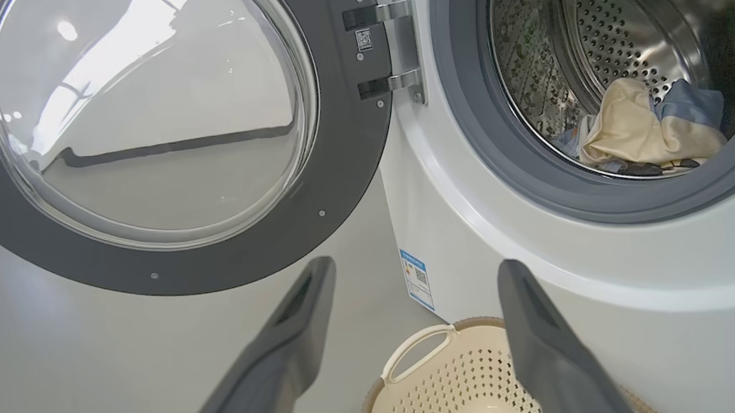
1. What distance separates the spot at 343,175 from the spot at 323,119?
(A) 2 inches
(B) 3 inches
(B) 3 inches
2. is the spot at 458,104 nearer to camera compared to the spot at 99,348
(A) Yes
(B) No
(A) Yes
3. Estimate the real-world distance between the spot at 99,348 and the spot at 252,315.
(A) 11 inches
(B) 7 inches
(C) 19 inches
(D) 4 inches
(A) 11 inches
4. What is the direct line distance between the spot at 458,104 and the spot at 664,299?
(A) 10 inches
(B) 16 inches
(A) 10 inches
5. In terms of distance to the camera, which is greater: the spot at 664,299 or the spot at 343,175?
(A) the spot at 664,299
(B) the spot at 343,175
(B) the spot at 343,175
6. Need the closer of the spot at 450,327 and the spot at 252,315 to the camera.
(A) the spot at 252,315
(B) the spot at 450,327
(B) the spot at 450,327
